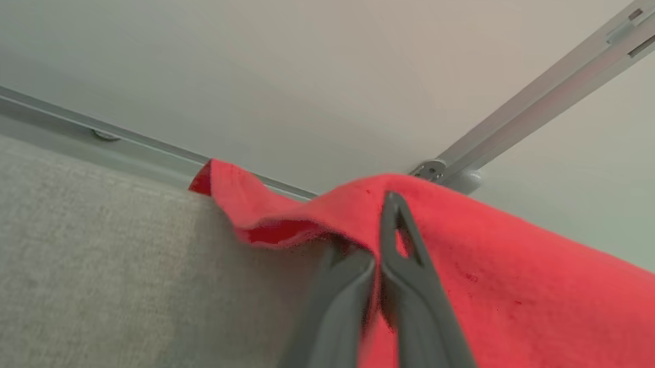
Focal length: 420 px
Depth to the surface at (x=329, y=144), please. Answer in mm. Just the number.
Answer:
497
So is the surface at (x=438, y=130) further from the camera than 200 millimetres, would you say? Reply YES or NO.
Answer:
YES
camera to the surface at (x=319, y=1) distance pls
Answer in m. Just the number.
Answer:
0.359
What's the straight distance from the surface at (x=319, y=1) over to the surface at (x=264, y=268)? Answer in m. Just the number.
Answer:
0.258
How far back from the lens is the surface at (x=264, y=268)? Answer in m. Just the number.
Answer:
0.196
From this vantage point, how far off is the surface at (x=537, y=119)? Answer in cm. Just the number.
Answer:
45.4
